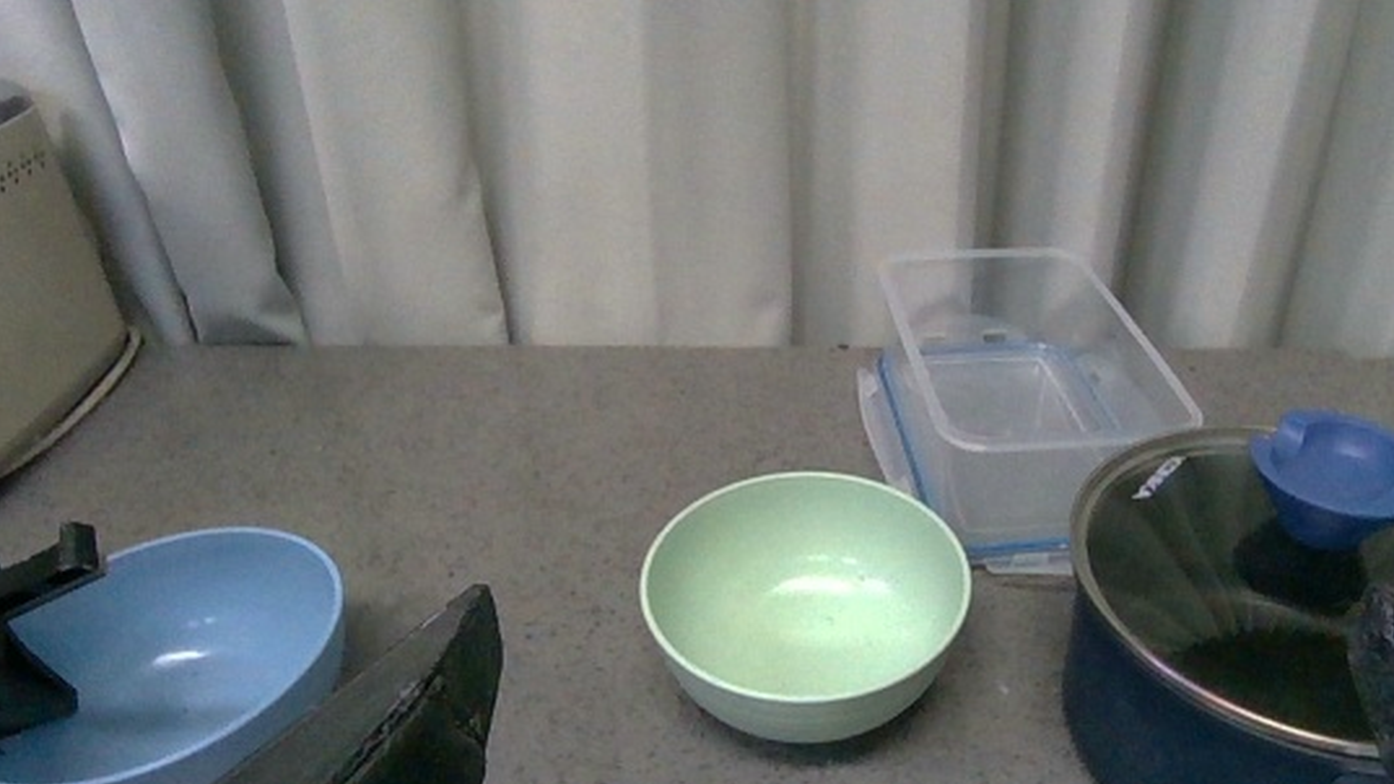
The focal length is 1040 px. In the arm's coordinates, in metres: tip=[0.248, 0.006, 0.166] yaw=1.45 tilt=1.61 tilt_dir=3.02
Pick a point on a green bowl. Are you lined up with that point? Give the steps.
Green bowl: at (806, 598)
Going straight down, the gripper lands: below the image
Offset right in the image ≈ -0.022 m
Offset up in the image ≈ 0.302 m
Image right, in the arm's axes = (cos(yaw), sin(yaw)) = (cos(1.45), sin(1.45)) = (0.121, 0.993)
Image up, in the arm's axes = (-sin(yaw), cos(yaw)) = (-0.993, 0.121)
Move = offset right * image right + offset up * image up = -0.022 * (0.121, 0.993) + 0.302 * (-0.993, 0.121) = (-0.303, 0.015) m
Target = tip + move = (0.248, 0.006) + (-0.303, 0.015) = (-0.055, 0.021) m
Distance to move = sqrt((-0.303)^2 + 0.015^2) = 0.303 m
Lined up (within 0.02 m)? 0.303 >= 0.02, so no
